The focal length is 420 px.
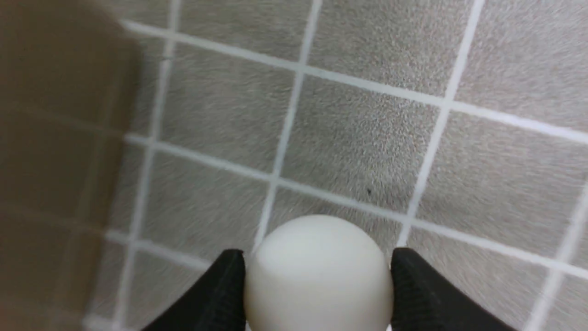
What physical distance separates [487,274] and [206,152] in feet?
0.338

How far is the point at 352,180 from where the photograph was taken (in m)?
0.140

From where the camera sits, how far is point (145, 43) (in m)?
0.149

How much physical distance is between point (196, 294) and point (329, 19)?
0.093 metres

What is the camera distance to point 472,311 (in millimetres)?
82

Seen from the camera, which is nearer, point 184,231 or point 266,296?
point 266,296

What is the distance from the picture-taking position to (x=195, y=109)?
0.486 ft

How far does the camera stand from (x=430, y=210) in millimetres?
136

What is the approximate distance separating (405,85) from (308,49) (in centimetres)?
3.4

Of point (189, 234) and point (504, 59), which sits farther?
point (189, 234)

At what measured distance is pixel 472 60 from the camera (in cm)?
12.7

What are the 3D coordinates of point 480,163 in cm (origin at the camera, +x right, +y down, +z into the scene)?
(5.5, -0.3, 13.1)

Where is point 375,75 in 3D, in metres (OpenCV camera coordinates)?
(0.023, -0.031, 0.134)

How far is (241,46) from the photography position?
0.142 metres

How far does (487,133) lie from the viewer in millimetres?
129

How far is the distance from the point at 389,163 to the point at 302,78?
4.0 centimetres

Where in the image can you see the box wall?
(55, 137)

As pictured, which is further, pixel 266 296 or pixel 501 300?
pixel 501 300
